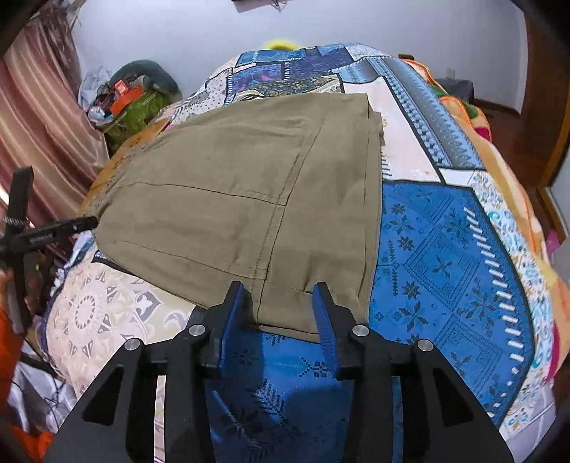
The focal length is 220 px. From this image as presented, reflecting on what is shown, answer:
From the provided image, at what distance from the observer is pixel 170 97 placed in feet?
4.615

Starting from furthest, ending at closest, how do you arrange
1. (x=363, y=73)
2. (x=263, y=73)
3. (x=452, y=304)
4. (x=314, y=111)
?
(x=263, y=73) > (x=363, y=73) > (x=314, y=111) > (x=452, y=304)

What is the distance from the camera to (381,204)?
0.177 metres

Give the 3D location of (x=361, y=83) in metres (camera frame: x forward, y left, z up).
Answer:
(0.342, -0.168, 0.307)

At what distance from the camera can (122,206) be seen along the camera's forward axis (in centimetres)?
18.8

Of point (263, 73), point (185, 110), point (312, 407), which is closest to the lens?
point (312, 407)

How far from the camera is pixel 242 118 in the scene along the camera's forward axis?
0.876 ft

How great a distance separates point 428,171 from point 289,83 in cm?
32.6

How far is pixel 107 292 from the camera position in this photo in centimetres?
12.2

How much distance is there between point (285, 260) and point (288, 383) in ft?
0.234

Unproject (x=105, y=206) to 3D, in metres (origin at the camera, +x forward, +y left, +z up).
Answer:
(0.203, 0.208, 0.036)

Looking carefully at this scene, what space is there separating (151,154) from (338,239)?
9.62 inches

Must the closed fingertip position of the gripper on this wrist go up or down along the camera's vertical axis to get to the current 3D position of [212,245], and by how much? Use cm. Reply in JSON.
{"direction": "up", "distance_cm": 3.0}

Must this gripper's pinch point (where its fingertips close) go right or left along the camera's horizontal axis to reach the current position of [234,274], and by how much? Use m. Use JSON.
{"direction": "left", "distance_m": 0.027}

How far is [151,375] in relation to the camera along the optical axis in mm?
60

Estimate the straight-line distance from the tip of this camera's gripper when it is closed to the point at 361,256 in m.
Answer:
0.059

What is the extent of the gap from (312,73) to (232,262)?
0.543 metres

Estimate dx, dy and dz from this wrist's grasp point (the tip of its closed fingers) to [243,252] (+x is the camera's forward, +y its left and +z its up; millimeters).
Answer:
(8, 23, 26)

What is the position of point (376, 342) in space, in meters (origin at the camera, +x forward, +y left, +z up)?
(0.067, -0.035, -0.038)

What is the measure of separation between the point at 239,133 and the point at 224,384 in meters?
0.225

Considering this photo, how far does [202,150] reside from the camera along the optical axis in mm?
205

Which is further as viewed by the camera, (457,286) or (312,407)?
(457,286)

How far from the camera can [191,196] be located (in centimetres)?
16.9

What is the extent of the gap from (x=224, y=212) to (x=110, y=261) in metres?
0.110

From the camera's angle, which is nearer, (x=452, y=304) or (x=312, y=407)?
(x=312, y=407)

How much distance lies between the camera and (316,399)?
0.084 metres

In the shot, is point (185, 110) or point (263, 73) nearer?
point (263, 73)
